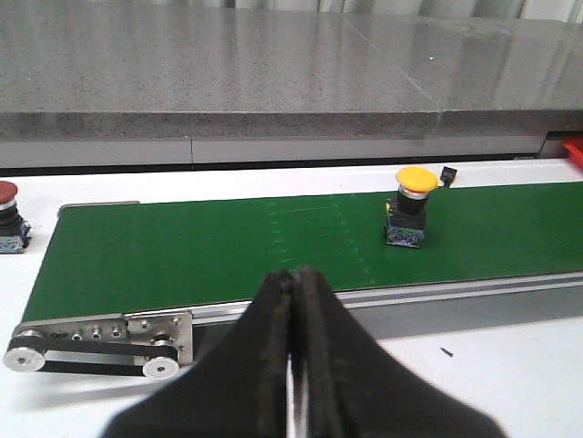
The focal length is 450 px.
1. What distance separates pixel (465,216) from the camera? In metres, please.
0.51 m.
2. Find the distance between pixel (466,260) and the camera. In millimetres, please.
447 mm.
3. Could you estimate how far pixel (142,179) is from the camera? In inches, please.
25 in.
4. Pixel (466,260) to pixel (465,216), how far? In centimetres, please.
8 cm.
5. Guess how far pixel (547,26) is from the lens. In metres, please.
1.21 m.
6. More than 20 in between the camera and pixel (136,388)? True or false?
False.
